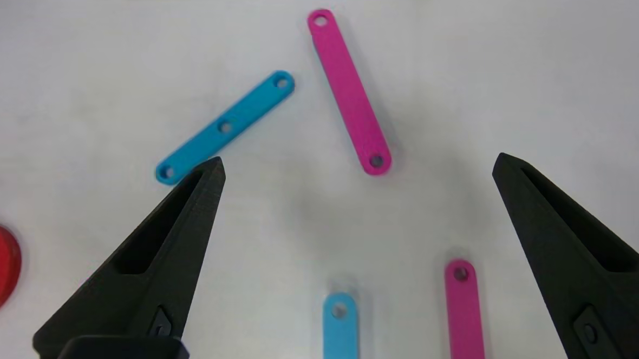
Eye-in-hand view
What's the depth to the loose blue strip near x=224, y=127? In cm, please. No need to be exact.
25 centimetres
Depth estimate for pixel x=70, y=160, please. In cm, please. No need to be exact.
27 centimetres
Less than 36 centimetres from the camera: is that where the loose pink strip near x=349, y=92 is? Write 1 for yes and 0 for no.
1
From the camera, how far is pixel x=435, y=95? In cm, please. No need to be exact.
24 centimetres
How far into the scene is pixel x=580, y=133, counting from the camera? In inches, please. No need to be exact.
9 inches
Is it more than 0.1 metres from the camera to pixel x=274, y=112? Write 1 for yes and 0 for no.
1
